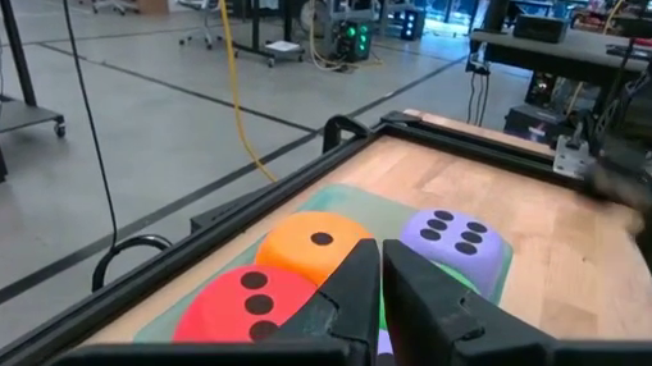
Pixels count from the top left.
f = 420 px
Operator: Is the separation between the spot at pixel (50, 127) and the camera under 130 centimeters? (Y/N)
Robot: N.
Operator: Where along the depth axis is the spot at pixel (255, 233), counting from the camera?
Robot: Approx. 45.1 centimeters.
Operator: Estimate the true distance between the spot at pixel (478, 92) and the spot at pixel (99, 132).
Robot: Approx. 242.3 centimeters.
